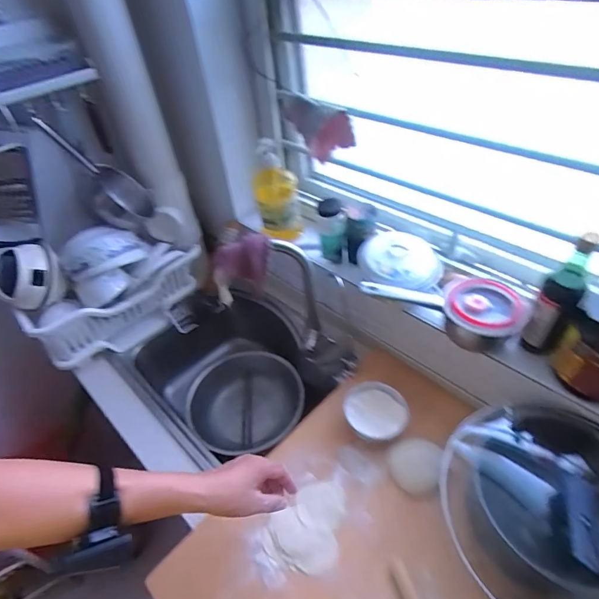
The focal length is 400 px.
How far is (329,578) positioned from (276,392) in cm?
52.2

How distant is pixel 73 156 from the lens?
37.70 inches

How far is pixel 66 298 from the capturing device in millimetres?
1028

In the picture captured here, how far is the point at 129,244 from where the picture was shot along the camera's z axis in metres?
0.968

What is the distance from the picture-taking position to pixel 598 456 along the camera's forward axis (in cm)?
65.1

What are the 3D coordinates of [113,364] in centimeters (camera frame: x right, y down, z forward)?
(-49.6, 17.4, 105.1)

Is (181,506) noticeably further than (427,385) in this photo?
No

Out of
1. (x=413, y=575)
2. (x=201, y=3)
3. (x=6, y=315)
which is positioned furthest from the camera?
(x=6, y=315)

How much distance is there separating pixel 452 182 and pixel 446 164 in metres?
0.065

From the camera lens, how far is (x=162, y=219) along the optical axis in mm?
1101

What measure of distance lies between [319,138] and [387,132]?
177 mm

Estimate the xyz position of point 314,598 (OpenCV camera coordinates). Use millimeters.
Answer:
(24, 476, 629)

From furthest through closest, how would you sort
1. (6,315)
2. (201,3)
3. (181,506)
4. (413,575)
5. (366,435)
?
(6,315) → (201,3) → (366,435) → (413,575) → (181,506)

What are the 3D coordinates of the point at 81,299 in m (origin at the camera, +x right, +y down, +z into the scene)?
(-0.545, 0.001, 0.983)

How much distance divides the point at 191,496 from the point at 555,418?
1.910 feet

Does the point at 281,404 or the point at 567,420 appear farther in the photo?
the point at 281,404

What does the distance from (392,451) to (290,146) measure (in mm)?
778

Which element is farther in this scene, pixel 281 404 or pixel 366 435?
pixel 281 404

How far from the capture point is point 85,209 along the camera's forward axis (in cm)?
112.6

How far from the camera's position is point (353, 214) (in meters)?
0.869

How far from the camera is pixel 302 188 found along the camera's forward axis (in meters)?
1.074

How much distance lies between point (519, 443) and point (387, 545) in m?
0.299

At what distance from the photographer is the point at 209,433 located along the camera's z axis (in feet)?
3.655
